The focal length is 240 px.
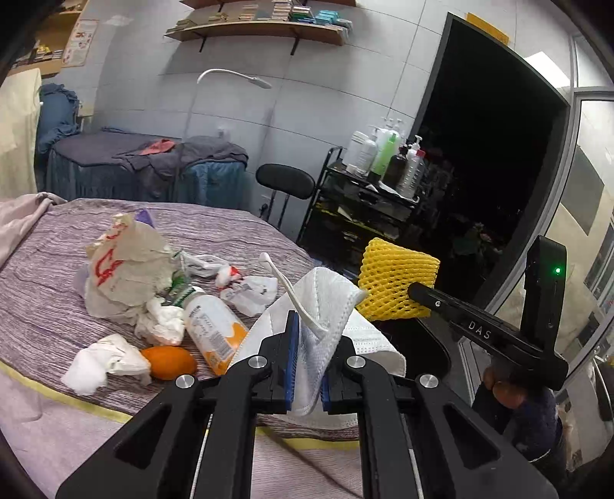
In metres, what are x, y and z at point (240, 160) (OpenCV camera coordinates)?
(-0.329, -0.472, 1.046)

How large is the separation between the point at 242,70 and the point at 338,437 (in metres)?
1.581

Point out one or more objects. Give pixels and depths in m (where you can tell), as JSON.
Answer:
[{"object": "bottle", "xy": [211, 326], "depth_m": 0.224}, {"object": "striped bedcover", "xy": [46, 314]}, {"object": "yellow foam net", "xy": [395, 276]}, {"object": "white face mask", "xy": [326, 307], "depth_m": 0.103}]

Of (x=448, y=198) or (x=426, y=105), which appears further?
(x=448, y=198)

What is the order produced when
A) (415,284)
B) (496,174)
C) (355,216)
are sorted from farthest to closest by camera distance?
(496,174), (355,216), (415,284)

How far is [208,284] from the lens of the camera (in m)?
0.320

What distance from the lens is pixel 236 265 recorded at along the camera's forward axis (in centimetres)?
35.1

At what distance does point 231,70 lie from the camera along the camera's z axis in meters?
1.031

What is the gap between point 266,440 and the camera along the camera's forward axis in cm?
15.1

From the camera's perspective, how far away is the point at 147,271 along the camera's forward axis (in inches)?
9.55

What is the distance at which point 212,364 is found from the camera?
206mm

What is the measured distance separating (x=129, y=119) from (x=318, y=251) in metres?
1.991

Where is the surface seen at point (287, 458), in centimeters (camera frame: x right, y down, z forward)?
(-1.7, 16.1, 13.7)

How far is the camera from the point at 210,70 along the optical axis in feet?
1.864

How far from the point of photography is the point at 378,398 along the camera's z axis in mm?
58

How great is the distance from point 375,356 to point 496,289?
5.341 ft

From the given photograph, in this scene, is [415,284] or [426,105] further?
[426,105]

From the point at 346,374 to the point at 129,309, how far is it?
277mm
